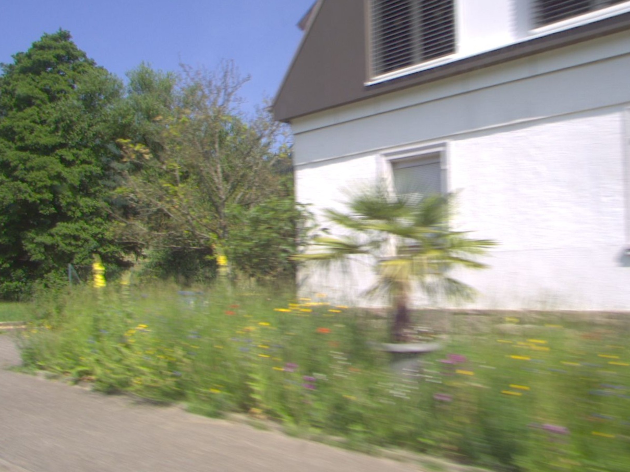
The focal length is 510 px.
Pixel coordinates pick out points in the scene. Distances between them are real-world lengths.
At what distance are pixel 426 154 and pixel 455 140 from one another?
576 mm

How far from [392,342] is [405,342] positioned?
27 cm

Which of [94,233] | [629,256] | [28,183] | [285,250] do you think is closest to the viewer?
[629,256]

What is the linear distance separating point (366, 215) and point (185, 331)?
2316 mm

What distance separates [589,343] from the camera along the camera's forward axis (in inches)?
161

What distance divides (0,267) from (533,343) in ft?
152

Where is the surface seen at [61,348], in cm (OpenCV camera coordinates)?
(-334, 145, 724)

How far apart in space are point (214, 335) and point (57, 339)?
123 inches

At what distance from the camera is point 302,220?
9.22 metres

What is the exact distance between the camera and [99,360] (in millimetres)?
6548

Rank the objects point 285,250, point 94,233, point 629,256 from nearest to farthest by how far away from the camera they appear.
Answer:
point 629,256
point 285,250
point 94,233

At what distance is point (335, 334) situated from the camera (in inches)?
198

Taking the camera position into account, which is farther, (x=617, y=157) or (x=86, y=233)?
(x=86, y=233)

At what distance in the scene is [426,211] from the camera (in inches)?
200

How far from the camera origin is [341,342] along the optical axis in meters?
4.93

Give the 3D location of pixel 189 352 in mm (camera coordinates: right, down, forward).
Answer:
(-1293, 1186, 5515)

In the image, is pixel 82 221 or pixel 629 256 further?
pixel 82 221

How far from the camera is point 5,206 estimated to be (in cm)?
4188

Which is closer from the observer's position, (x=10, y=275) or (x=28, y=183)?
(x=28, y=183)

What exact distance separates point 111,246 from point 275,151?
95.8 feet

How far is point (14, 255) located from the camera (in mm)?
45566

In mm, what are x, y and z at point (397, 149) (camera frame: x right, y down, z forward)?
(1372, -1368, 8402)

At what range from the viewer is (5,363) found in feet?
26.0
